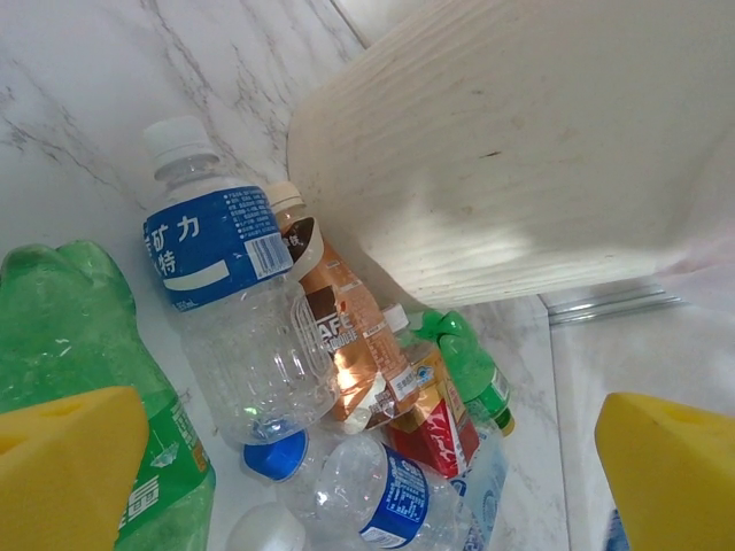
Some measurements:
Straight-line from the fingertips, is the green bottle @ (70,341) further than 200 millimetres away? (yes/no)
no
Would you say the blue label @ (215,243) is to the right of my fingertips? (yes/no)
no
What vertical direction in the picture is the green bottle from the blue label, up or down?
down
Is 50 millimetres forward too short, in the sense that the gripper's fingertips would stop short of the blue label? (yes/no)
yes
